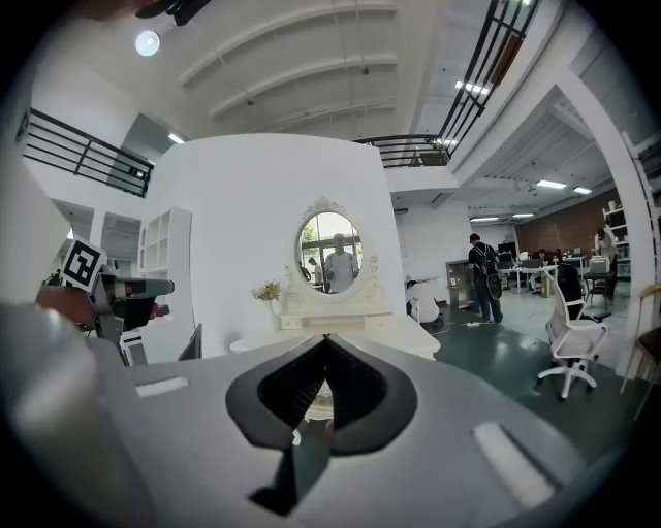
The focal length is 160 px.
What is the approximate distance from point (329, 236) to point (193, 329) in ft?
5.645

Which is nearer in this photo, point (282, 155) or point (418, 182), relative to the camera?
point (282, 155)

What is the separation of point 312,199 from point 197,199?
4.453ft

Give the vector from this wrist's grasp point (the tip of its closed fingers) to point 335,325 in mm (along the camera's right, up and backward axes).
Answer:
(49, -366, -841)

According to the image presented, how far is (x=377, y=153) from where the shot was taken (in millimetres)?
1052

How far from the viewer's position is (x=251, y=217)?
1.171 meters

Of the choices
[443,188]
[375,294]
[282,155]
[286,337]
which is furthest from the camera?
[443,188]

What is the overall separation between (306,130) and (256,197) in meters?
4.158

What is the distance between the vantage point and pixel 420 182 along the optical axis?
2.330 meters

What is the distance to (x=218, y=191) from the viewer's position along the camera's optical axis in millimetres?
1287

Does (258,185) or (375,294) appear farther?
(258,185)

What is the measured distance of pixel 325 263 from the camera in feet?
3.510

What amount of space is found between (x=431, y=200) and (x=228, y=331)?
14.137ft

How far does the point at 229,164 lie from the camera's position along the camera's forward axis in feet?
4.206

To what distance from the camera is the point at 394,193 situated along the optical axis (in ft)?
8.282

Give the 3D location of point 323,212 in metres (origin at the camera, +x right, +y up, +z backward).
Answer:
(-0.033, 0.328, -1.068)

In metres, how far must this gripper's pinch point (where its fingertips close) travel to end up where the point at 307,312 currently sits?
0.941

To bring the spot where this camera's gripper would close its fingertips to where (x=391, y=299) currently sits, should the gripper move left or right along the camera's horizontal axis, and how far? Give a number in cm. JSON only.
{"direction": "right", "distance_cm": 42.5}

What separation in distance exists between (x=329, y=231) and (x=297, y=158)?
686 millimetres

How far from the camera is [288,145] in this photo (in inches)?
46.00

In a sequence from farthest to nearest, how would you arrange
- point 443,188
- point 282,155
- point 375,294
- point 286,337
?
point 443,188
point 282,155
point 375,294
point 286,337

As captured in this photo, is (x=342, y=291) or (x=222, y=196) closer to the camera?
(x=342, y=291)

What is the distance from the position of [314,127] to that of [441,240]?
4.648 metres

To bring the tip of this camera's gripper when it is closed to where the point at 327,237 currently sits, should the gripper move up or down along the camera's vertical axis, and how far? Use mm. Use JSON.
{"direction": "up", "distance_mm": 205}

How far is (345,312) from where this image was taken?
912 mm

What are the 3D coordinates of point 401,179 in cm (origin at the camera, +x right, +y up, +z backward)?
(126.7, 139.1, -241.1)

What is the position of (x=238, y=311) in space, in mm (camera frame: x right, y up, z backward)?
(-756, -439, -1167)
